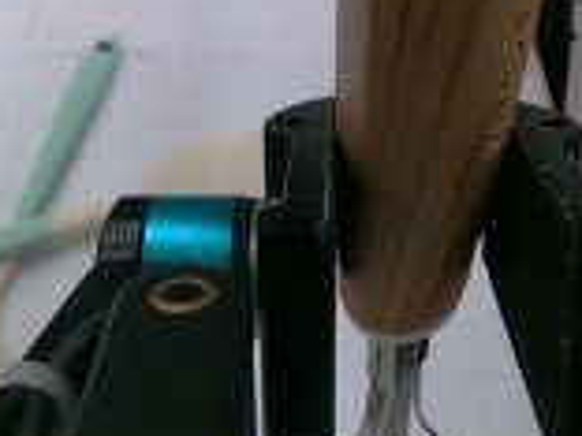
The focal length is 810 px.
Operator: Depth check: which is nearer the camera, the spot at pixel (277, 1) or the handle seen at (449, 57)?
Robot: The handle seen at (449, 57)
